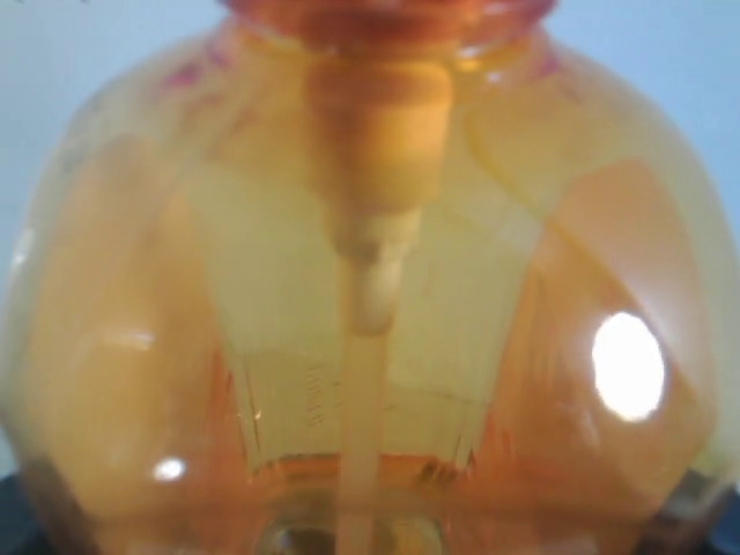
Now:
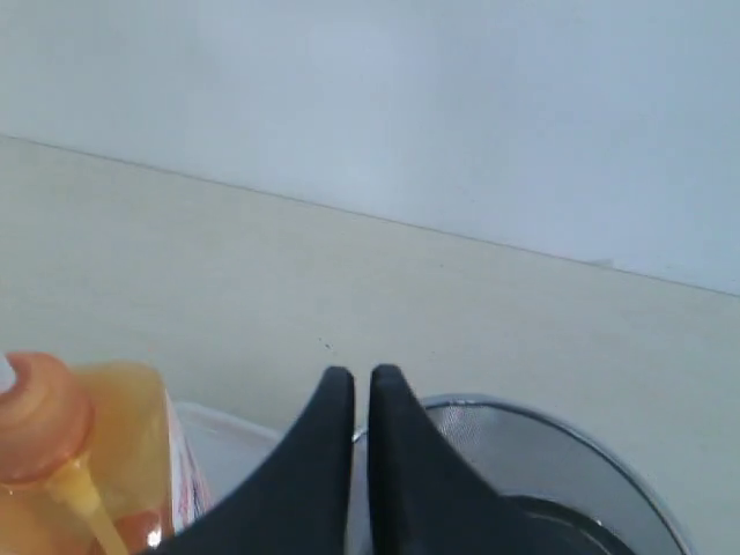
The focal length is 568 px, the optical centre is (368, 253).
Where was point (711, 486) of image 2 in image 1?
out of view
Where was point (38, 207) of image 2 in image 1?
out of view
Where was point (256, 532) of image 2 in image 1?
on the gripper
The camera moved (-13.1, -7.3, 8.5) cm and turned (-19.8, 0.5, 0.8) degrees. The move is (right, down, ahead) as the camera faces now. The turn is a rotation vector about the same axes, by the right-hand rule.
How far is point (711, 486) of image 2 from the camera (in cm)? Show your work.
Match in image 1: out of view, so can't triangulate
Depth by eye ≈ 40.1 cm
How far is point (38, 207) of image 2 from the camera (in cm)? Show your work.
Match in image 1: out of view, so can't triangulate
Depth by eye ≈ 68.0 cm
